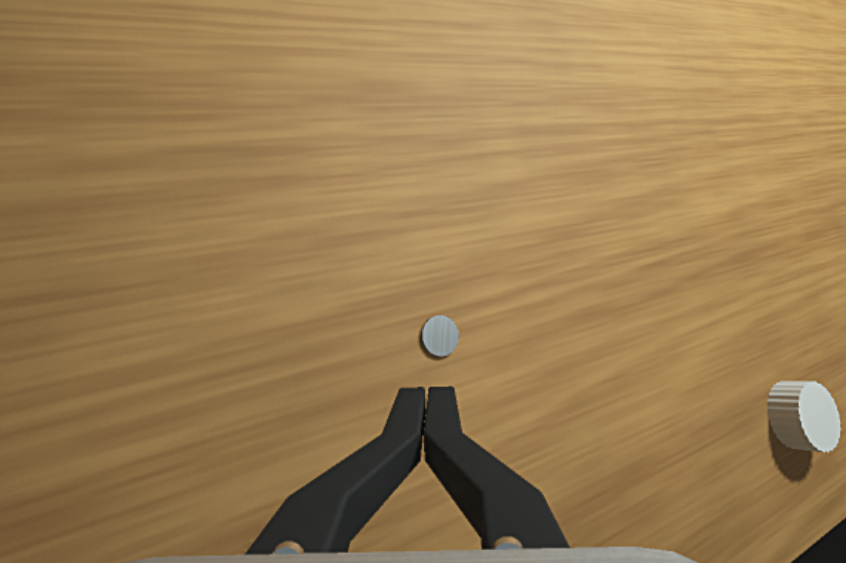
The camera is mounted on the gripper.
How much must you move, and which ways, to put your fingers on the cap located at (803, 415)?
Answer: right: 211 millimeters, down: 68 millimeters and forward: 121 millimeters
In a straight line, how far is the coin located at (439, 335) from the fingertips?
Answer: 61 millimeters
